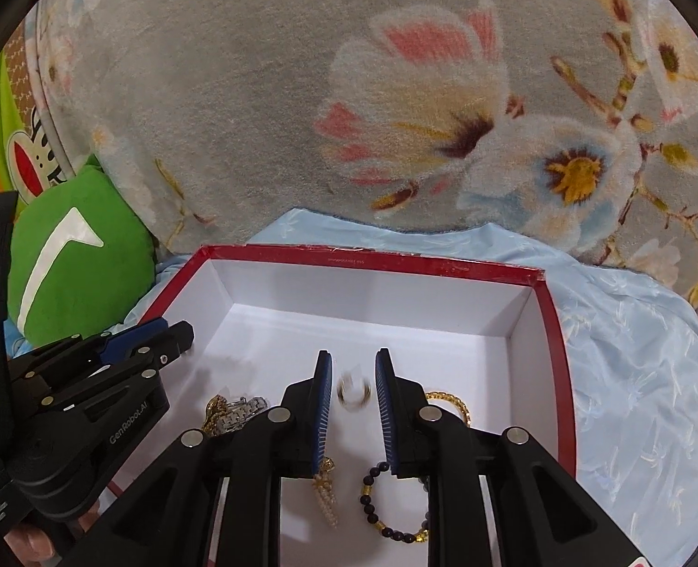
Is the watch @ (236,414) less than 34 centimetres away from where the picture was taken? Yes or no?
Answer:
Yes.
